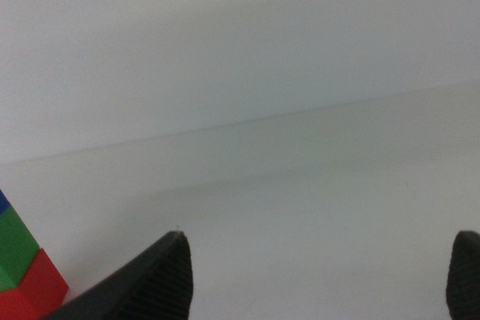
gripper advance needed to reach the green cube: 8 inches
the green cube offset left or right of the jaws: Left 9 inches
